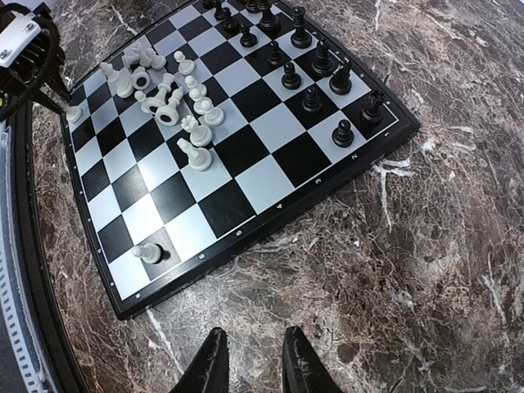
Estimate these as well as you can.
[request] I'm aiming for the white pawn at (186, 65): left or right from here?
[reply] left
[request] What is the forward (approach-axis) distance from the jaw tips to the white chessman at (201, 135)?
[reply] 14.3 centimetres
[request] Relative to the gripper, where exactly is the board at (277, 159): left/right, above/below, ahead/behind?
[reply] right by 1.5 centimetres / up by 2.6 centimetres / forward by 12.9 centimetres
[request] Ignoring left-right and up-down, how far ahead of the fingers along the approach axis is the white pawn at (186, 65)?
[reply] 19.8 centimetres
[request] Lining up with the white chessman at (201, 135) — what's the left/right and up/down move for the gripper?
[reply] left by 4.1 centimetres / up by 4.1 centimetres
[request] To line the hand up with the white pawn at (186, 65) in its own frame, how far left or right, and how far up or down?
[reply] left by 6.3 centimetres / up by 9.5 centimetres
